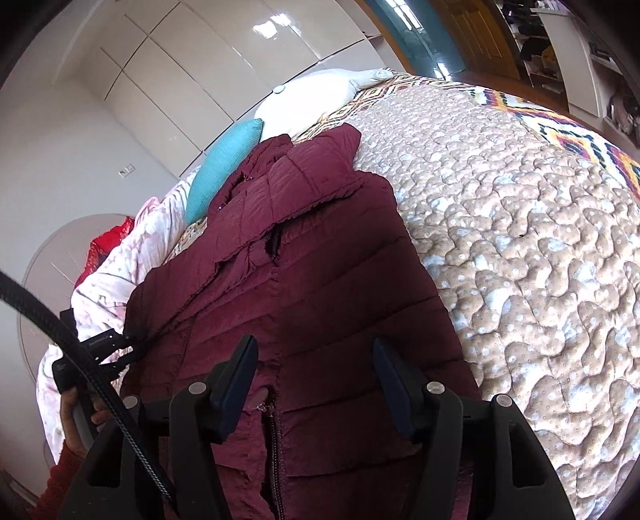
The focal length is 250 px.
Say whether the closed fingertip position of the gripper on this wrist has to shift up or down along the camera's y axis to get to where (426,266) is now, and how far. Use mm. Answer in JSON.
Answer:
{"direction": "up", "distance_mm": 42}

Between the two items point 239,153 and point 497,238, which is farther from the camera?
point 239,153

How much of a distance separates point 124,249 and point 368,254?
94.7cm

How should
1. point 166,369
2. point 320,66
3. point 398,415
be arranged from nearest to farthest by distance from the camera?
1. point 398,415
2. point 166,369
3. point 320,66

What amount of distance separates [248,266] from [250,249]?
0.016 metres

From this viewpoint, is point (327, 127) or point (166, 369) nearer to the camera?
point (166, 369)

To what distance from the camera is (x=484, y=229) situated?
0.474 ft

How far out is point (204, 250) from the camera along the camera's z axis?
273mm

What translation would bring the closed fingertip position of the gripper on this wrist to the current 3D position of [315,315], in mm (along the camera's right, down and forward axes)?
(-4, -9, 30)

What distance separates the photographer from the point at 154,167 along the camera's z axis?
1776mm

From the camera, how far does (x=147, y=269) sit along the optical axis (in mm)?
758

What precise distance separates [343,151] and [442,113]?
7.22 inches

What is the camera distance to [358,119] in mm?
462

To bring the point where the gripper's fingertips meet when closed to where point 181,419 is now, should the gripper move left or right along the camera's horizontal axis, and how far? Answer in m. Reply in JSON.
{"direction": "left", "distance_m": 0.042}

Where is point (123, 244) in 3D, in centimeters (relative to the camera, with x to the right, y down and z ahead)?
(-76.4, -11.6, 72.2)

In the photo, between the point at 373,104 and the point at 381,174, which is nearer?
the point at 381,174

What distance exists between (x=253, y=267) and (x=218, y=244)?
61mm

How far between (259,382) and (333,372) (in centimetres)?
5.8

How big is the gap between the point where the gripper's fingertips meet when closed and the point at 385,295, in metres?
0.045

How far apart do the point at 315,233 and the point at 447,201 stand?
11.7 centimetres

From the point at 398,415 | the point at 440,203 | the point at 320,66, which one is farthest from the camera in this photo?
the point at 320,66

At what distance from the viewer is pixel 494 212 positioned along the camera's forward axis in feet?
0.476

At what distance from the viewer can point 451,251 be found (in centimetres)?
15.3

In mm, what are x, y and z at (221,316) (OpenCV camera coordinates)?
(-96, 42, 224)

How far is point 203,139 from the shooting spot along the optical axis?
176.2 centimetres

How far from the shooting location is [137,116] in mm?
1424

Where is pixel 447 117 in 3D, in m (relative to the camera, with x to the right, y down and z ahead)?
(0.179, -0.220, 0.256)
